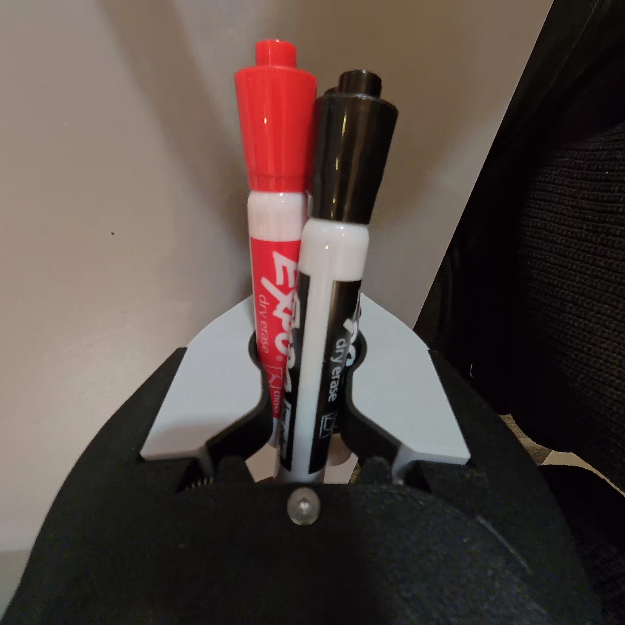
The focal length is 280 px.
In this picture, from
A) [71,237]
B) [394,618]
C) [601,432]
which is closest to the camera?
[394,618]

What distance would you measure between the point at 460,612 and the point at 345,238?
0.066 m

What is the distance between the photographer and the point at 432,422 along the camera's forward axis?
0.069 meters

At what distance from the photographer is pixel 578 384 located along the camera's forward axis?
176 millimetres

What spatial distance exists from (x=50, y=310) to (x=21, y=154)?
6.0cm

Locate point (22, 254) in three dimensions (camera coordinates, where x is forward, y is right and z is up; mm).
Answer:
(109, -115, 23)

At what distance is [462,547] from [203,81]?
0.151 metres

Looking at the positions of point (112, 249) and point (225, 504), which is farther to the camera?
point (112, 249)

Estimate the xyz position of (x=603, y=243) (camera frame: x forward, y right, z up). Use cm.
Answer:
(16.8, 17.1, 4.0)

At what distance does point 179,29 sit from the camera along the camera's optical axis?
0.096 m

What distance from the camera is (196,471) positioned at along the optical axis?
0.203ft

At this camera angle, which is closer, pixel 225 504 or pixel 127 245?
pixel 225 504

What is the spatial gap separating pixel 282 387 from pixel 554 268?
0.198m

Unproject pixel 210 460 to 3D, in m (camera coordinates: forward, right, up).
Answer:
(0.063, -0.023, -0.034)

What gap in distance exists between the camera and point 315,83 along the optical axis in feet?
0.206

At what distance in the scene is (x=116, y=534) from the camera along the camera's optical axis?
48 millimetres

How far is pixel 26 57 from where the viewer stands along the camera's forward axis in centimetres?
8.8

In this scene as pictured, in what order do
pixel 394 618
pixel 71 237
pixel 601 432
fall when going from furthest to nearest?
1. pixel 601 432
2. pixel 71 237
3. pixel 394 618

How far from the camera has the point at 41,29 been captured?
0.285ft

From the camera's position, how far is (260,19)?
101mm

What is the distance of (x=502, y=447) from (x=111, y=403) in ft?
0.564

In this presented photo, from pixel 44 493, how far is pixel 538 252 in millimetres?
343

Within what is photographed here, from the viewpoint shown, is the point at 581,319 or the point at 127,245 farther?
the point at 581,319
